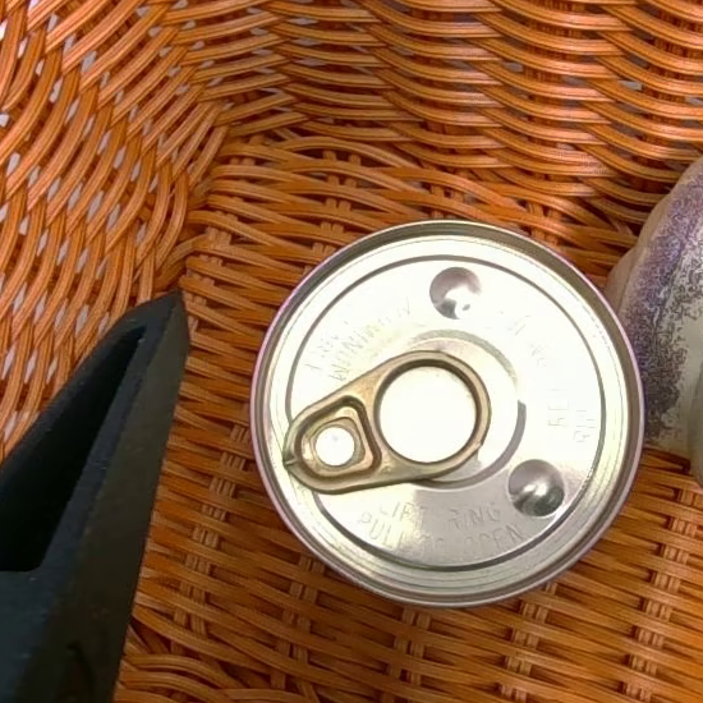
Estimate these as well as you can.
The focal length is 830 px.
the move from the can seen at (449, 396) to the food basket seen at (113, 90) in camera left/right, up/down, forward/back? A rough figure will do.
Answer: 66mm to the left, 61mm up, 19mm forward.
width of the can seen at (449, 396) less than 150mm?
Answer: Yep.
